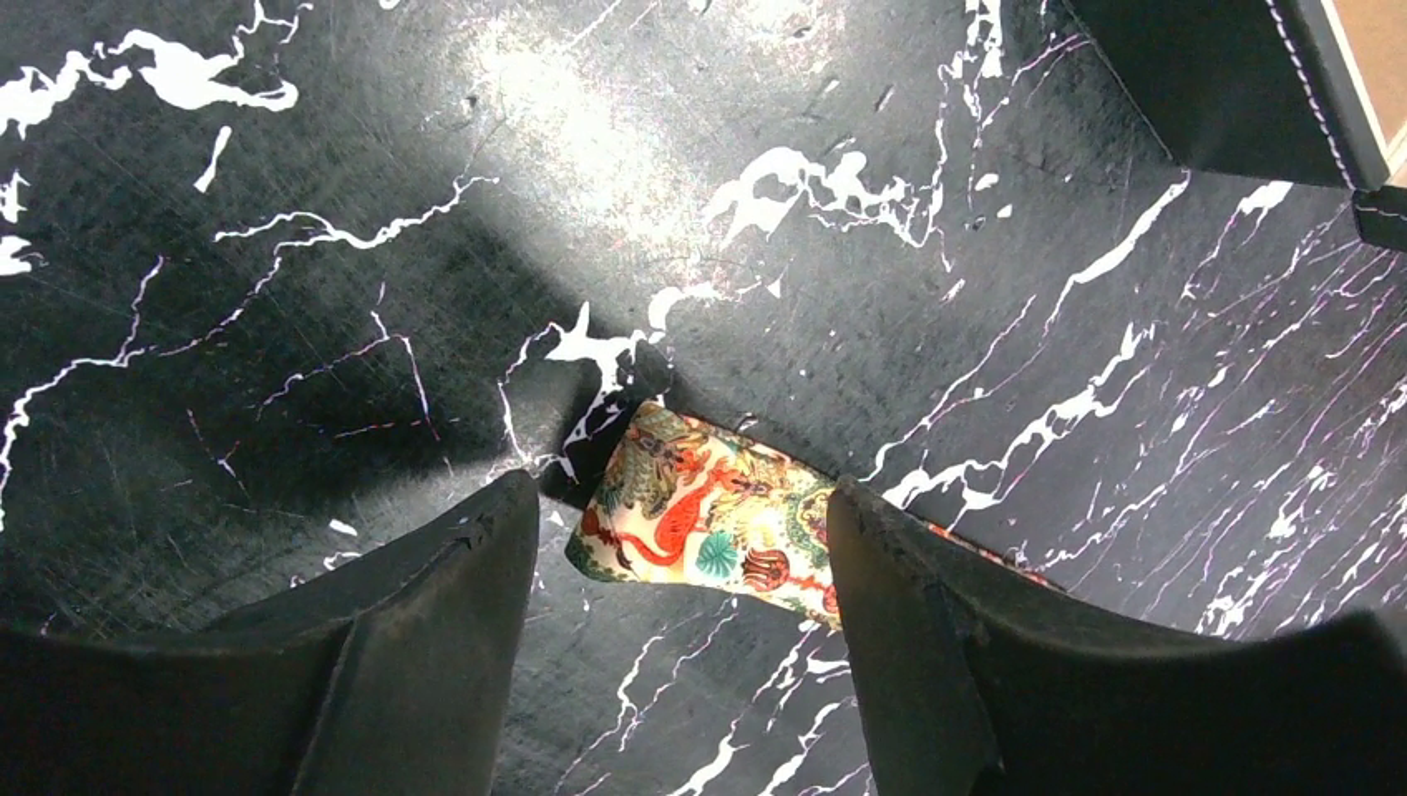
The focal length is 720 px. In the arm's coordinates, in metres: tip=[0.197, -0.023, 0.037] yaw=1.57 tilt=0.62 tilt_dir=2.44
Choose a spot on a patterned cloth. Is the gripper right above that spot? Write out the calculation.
Patterned cloth: pixel (705, 513)
Going straight down, the gripper lands at: (670, 479)
Offset right in the picture ≈ 0.008 m
Offset up in the picture ≈ -0.010 m
Picture right, in the arm's axes = (cos(yaw), sin(yaw)) = (cos(1.57), sin(1.57)) = (0.001, 1.000)
Picture up, in the arm's axes = (-sin(yaw), cos(yaw)) = (-1.000, 0.001)
Move = offset right × picture right + offset up × picture up = 0.008 × (0.001, 1.000) + (-0.010) × (-1.000, 0.001) = (0.010, 0.008) m
New position = tip + move = (0.197, -0.023) + (0.010, 0.008) = (0.207, -0.015) m
Length of the move = √(0.010² + 0.008²) = 0.013 m
Lined up (within 0.02 m)? 0.013 < 0.02, so yes
